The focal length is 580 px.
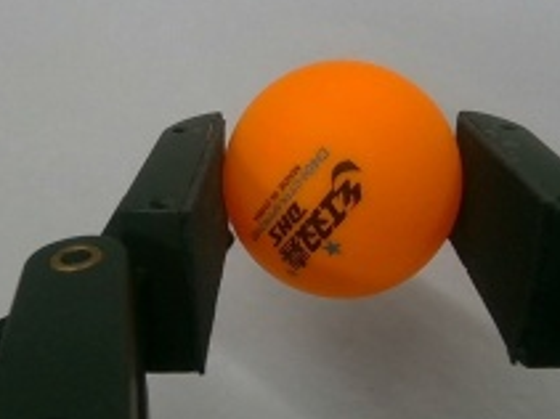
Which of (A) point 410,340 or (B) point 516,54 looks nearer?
(A) point 410,340

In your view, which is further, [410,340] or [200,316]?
[410,340]

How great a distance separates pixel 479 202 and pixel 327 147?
2.7 centimetres

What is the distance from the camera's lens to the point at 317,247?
3.48 inches

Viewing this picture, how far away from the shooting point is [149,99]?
0.590 ft

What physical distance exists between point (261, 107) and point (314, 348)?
65 millimetres

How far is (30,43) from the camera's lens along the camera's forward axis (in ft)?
0.663

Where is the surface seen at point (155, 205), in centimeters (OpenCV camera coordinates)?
(-1.7, -0.1, 7.8)

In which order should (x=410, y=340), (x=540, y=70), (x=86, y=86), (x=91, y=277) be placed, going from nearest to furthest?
(x=91, y=277) < (x=410, y=340) < (x=540, y=70) < (x=86, y=86)

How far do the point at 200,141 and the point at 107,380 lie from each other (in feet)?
0.165

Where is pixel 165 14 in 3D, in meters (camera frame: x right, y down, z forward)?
(-0.039, -0.067, 0.196)

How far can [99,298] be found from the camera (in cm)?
6.6

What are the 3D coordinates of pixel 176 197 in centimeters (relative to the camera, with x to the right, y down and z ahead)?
(-1.4, -0.2, 7.9)

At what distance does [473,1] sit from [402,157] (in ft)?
0.369

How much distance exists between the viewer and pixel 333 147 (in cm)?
8.6

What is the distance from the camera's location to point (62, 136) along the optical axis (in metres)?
0.180

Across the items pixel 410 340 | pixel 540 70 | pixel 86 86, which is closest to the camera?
pixel 410 340

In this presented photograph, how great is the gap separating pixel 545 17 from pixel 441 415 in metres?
0.119

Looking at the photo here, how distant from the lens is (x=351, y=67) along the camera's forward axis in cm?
9.3

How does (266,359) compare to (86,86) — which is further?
(86,86)

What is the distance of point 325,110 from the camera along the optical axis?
0.088m

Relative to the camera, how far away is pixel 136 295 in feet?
0.244

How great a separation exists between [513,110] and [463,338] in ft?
0.215
